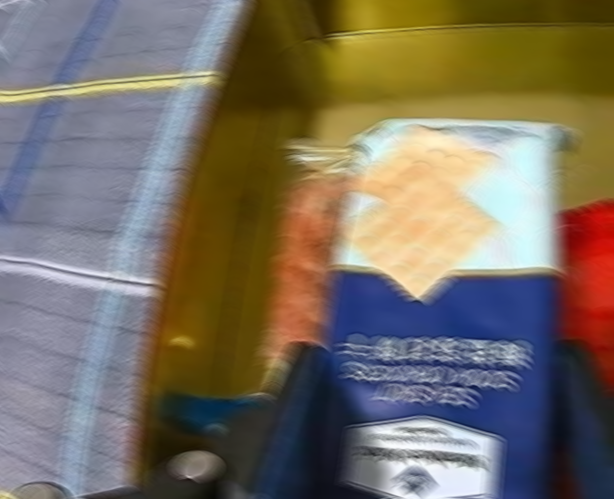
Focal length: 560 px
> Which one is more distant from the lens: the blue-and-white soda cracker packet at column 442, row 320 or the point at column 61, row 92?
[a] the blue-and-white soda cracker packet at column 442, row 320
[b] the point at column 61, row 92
[b] the point at column 61, row 92
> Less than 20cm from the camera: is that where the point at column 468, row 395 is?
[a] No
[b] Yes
[b] Yes
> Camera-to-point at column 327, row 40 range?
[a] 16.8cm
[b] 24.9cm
[b] 24.9cm
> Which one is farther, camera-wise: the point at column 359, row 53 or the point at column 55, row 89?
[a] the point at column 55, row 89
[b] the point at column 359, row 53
[a] the point at column 55, row 89
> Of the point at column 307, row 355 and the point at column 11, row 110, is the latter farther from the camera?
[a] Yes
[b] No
[a] Yes
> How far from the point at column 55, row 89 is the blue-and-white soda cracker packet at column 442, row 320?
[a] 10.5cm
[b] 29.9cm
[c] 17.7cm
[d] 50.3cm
[b] 29.9cm
